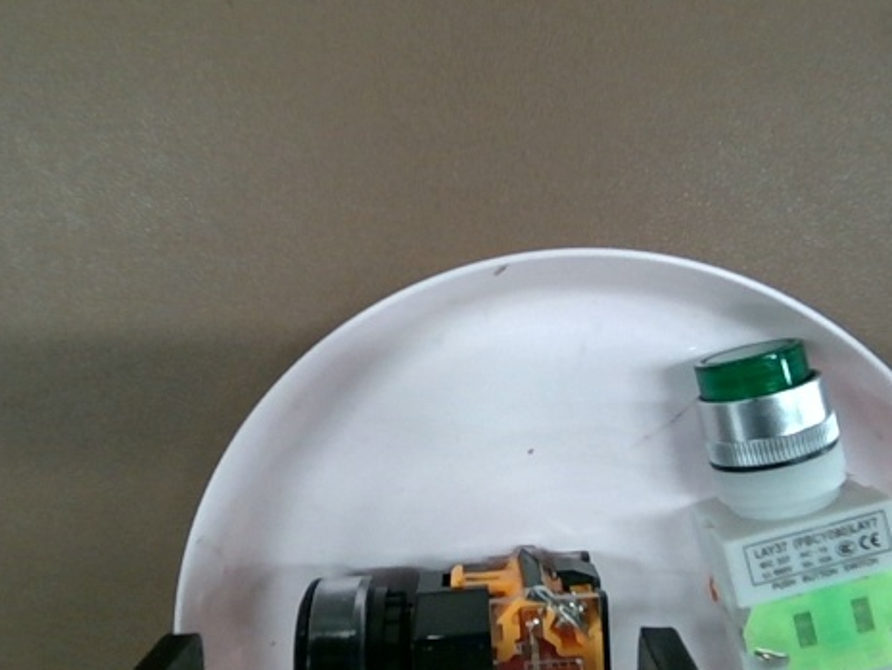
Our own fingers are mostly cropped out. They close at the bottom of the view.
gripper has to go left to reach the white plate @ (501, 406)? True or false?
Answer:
False
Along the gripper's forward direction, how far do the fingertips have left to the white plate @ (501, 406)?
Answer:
Roughly 1.8 centimeters
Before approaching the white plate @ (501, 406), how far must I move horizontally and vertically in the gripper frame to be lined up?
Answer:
Right 1.7 centimeters / up 5.2 centimeters
